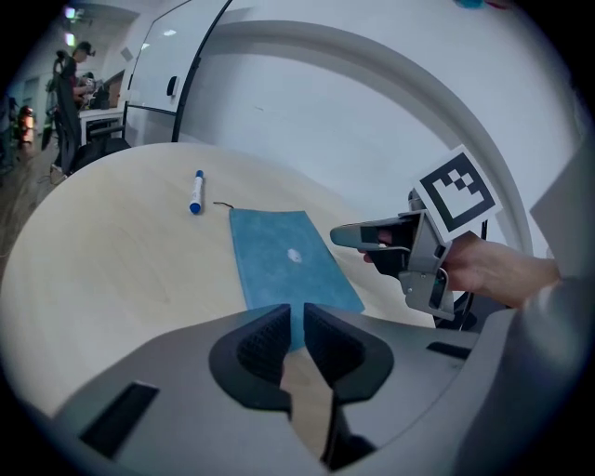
Find the distance between the surface at (326, 192) and the camera.
A. 664 millimetres
B. 935 millimetres
A
Judge whether the blue notebook near (279, 246) lies more than 400 millimetres away from the camera.
A. Yes
B. No
B
Distance, the blue notebook near (279, 246) to the surface at (249, 275)?
A. 31 millimetres
B. 7 millimetres
C. 14 millimetres
D. 66 millimetres
D
Answer this for the image: the surface at (392, 137) closer to the camera than the surface at (426, 262)?
A. No
B. Yes
A
How far into the scene is the surface at (249, 275), counting from the camera?
A. 32 millimetres
B. 152 millimetres
C. 70 millimetres
B
